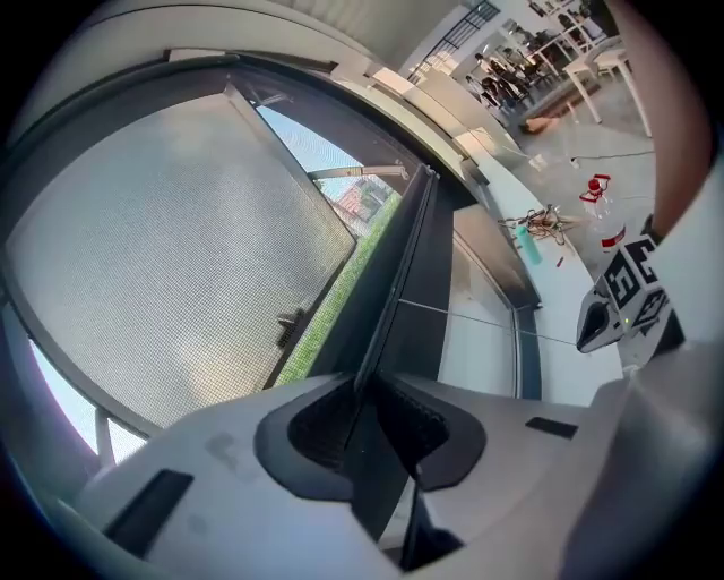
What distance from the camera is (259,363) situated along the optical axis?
363mm

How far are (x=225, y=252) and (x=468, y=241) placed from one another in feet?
2.26

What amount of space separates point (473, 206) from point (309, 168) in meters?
0.52

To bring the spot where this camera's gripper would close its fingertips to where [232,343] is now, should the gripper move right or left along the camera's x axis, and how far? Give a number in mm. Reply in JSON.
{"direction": "left", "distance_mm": 316}

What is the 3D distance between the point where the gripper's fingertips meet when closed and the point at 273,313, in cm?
39.4

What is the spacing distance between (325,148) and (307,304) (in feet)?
1.56

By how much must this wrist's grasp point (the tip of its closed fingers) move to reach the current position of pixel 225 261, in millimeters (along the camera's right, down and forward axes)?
(-342, -119, 230)

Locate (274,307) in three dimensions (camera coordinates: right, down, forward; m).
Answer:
(-0.241, 0.051, 0.419)

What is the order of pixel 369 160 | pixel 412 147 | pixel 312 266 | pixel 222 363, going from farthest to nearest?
pixel 312 266 > pixel 369 160 > pixel 412 147 > pixel 222 363

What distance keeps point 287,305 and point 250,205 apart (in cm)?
29.7

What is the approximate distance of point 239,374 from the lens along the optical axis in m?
0.32

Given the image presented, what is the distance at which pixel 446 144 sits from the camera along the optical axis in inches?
53.61

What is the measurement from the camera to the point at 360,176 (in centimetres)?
44.7

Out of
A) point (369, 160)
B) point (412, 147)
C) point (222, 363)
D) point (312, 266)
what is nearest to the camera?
point (222, 363)

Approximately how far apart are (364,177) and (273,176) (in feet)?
0.94

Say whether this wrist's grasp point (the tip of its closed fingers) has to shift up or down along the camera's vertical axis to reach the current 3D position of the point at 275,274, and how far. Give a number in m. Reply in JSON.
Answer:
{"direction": "up", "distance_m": 0.091}

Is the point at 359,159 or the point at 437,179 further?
the point at 359,159

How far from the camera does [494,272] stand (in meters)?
0.54

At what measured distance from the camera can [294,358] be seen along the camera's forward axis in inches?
16.00

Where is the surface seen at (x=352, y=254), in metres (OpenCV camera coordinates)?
(-0.049, -0.126, 0.623)

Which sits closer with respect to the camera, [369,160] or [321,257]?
[369,160]

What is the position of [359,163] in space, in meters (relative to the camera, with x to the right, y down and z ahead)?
(-0.019, -0.367, 0.438)

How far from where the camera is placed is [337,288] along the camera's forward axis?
0.55 metres

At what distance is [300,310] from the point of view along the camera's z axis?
0.46 meters

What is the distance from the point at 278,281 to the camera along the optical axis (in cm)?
43.9

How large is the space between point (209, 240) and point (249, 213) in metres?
0.13

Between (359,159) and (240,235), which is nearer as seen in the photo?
(240,235)
